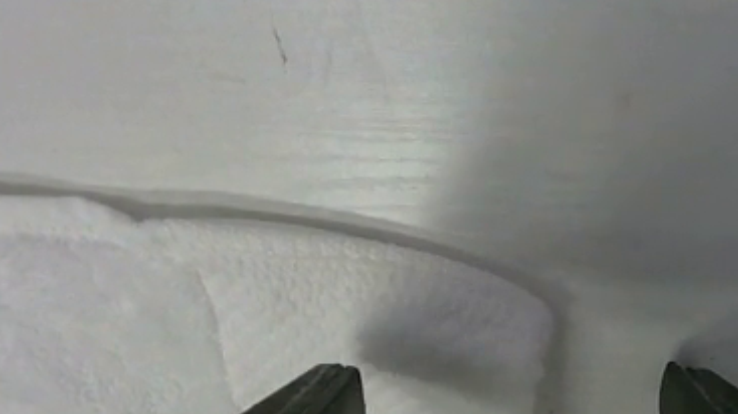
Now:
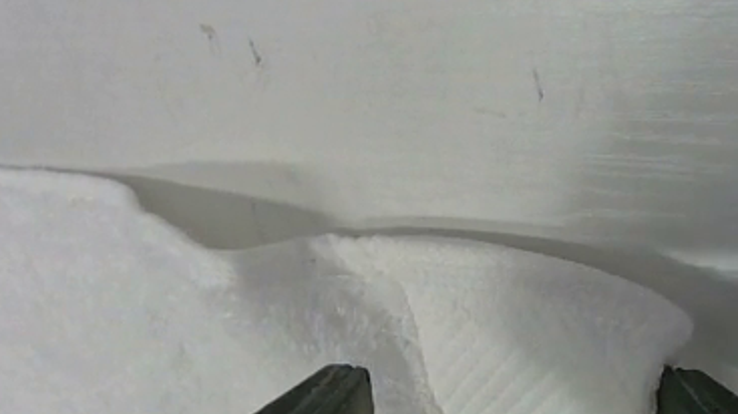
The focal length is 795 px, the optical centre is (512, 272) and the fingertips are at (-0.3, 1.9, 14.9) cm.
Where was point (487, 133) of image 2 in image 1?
[226, 102]
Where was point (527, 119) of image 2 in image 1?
[271, 85]
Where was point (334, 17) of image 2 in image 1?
out of view
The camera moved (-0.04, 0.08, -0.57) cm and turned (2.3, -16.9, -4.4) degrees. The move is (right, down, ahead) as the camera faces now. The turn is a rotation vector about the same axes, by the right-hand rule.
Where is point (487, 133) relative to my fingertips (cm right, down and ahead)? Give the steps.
Match in image 1: (226, 102)
Lens distortion: small
Without the rotation = (226, 102) rotated by (-2.3, 16.9, 4.4) degrees = (484, 132)
Parallax in x = 484 - 487 = -3 px, too small to triangulate
Estimated depth ≈ 15.6 cm
Right of the camera = (x - centre x) · depth / focal length = (487 - 512) · 15.6 / 795 = -0.5 cm
Down from the camera = (y - centre y) · depth / focal length = (133 - 272) · 15.6 / 795 = -2.7 cm
From the fingertips = (right, down, depth) - fingertips = (-0.5, -2.7, 15.6) - (-0.3, 1.9, 14.9) = (-0.2, -4.6, 0.7) cm
Between the fingers? no
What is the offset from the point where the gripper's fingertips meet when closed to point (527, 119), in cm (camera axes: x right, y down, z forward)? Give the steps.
Match in image 1: (271, 85)
Lens distortion: small
Without the rotation = (271, 85) rotated by (-2.3, 16.9, 4.4) degrees = (526, 117)
Parallax in y = 117 - 119 = -2 px, too small to triangulate
Estimated depth ≈ 14.9 cm
Right of the camera = (x - centre x) · depth / focal length = (527 - 512) · 14.9 / 795 = 0.3 cm
Down from the camera = (y - centre y) · depth / focal length = (119 - 272) · 14.9 / 795 = -2.9 cm
From the fingertips = (right, down, depth) - fingertips = (0.3, -2.9, 14.9) - (-0.3, 1.9, 14.9) = (0.6, -4.8, 0.0) cm
Between the fingers? no
